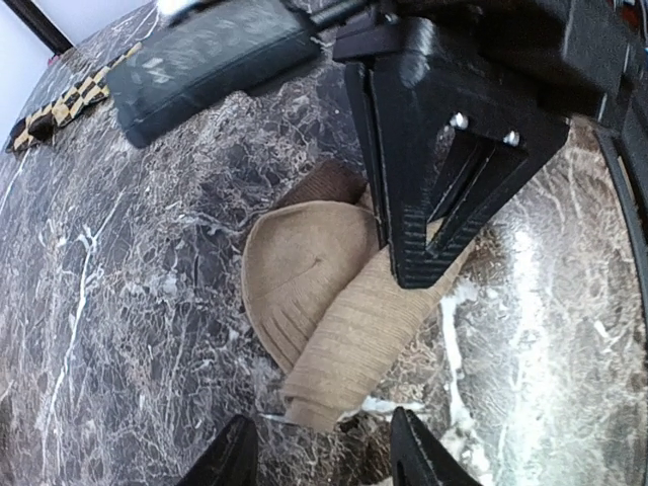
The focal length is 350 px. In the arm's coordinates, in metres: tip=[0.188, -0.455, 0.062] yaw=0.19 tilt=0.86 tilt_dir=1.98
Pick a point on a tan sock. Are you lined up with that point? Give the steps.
Tan sock: at (375, 316)
Going straight down, the gripper lands at: (338, 419)
Gap right in the picture ≈ 0.014 m
Gap up in the picture ≈ 0.036 m
Picture right, in the arm's axes = (cos(yaw), sin(yaw)) = (cos(0.19), sin(0.19)) = (0.982, 0.189)
Picture up, in the arm's axes = (-sin(yaw), cos(yaw)) = (-0.189, 0.982)
Move = gap right × picture right + gap up × picture up = 0.014 × (0.982, 0.189) + 0.036 × (-0.189, 0.982) = (0.007, 0.038) m
Target = tip + move = (0.188, -0.455) + (0.007, 0.038) = (0.195, -0.417) m
Distance to move = √(0.007² + 0.038²) = 0.039 m
Lined up (within 0.02 m)? 0.039 ≥ 0.02, so no
